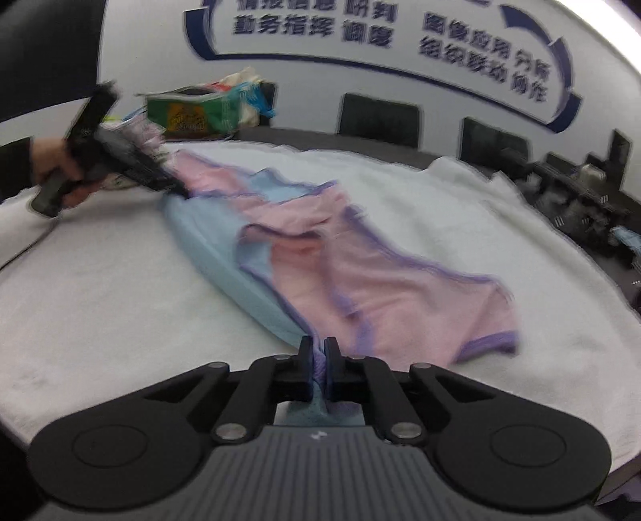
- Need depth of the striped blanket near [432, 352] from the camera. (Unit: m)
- I don't see the striped blanket anywhere in the frame.
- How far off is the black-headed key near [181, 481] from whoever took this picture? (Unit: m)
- I can't spot any black-headed key.
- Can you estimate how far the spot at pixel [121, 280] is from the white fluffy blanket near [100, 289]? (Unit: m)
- 0.021 m.
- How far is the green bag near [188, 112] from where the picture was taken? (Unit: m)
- 0.668 m.
